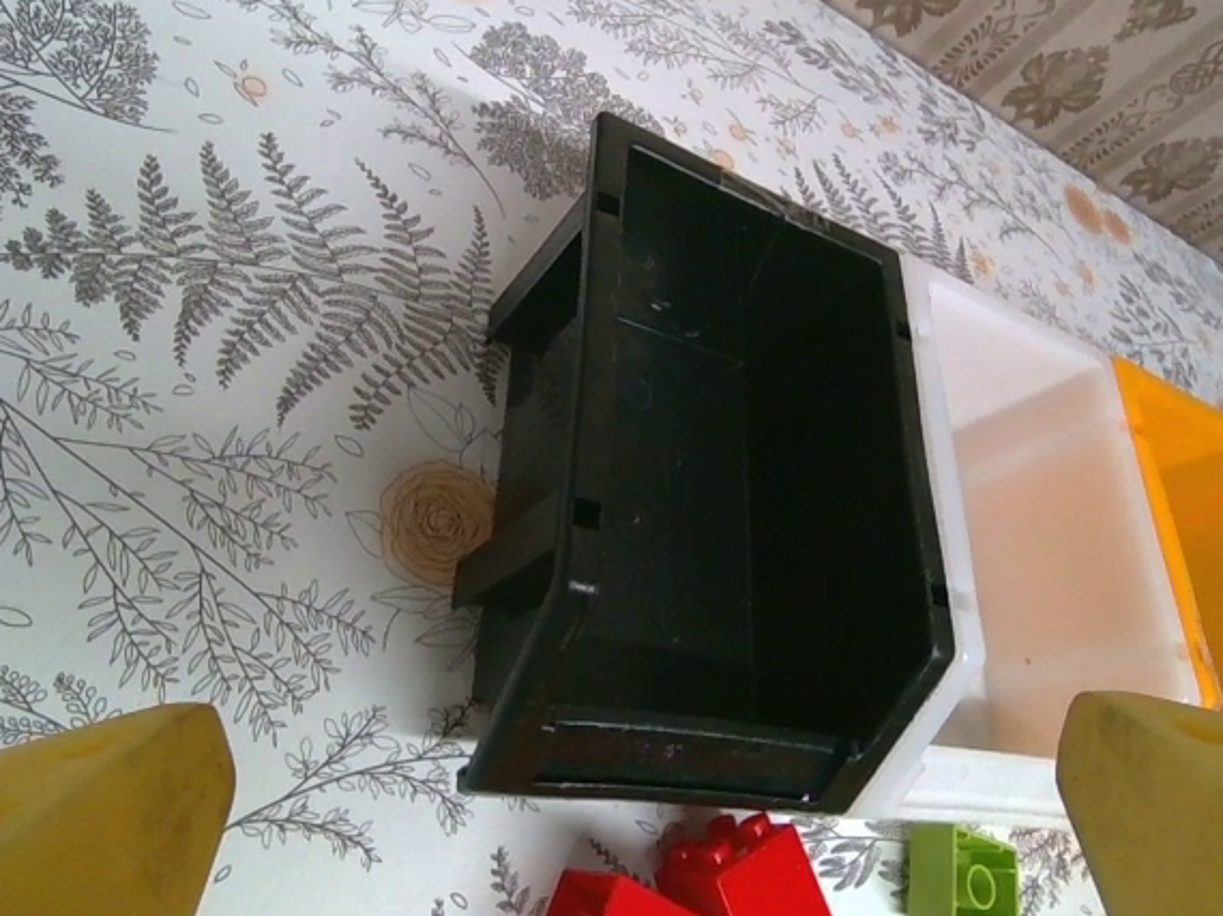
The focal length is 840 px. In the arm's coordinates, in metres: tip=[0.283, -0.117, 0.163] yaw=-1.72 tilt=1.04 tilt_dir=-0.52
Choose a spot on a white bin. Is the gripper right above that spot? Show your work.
White bin: pixel (1028, 473)
Spot straight below the gripper: (327, 810)
Offset right in the image ≈ 0.254 m
Offset up in the image ≈ 0.131 m
Image right, in the arm's axes = (cos(yaw), sin(yaw)) = (cos(-1.72), sin(-1.72)) = (-0.149, -0.989)
Image up, in the arm's axes = (-sin(yaw), cos(yaw)) = (0.989, -0.149)
Move = offset right · image right + offset up · image up = 0.254 · (-0.149, -0.989) + 0.131 · (0.989, -0.149) = (0.092, -0.271) m
New position = tip + move = (0.283, -0.117) + (0.092, -0.271) = (0.375, -0.388) m
Length of the move = √(0.092² + (-0.271)²) = 0.286 m
Lined up (within 0.02 m)? 0.286 ≥ 0.02, so no
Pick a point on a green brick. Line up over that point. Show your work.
Green brick: pixel (968, 876)
Spot straight below the gripper: (327, 810)
Offset right in the image ≈ 0.205 m
Offset up in the image ≈ -0.018 m
Image right, in the arm's axes = (cos(yaw), sin(yaw)) = (cos(-1.72), sin(-1.72)) = (-0.149, -0.989)
Image up, in the arm's axes = (-sin(yaw), cos(yaw)) = (0.989, -0.149)
Move = offset right · image right + offset up · image up = 0.205 · (-0.149, -0.989) + (-0.018) · (0.989, -0.149) = (-0.048, -0.200) m
New position = tip + move = (0.283, -0.117) + (-0.048, -0.200) = (0.235, -0.317) m
Length of the move = √((-0.048)² + (-0.200)²) = 0.206 m
Lined up before the move (within 0.02 m)? 0.206 ≥ 0.02, so no
